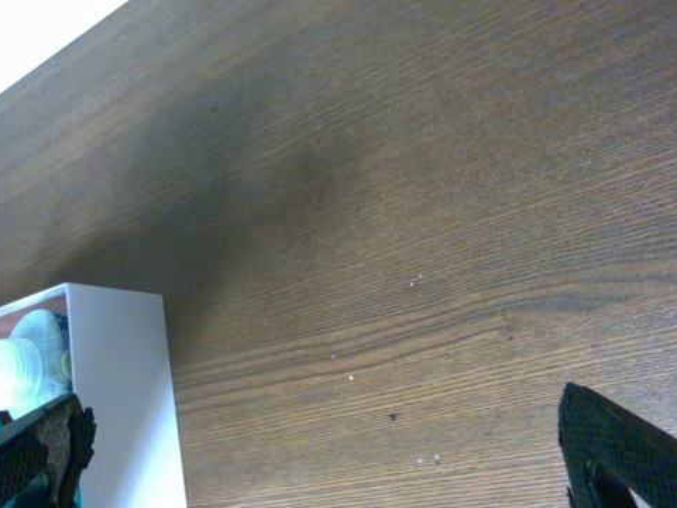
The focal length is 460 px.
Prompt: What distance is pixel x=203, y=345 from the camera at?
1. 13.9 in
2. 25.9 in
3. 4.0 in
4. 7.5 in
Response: 1

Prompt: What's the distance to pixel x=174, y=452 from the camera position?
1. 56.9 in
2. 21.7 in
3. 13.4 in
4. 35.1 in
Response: 3

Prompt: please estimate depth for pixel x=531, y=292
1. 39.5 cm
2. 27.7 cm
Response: 2

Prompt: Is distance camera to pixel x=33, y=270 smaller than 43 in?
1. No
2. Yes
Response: 2

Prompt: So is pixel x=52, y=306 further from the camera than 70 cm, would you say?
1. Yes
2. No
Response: 2

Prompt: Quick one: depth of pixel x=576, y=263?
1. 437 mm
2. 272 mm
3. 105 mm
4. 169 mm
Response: 2

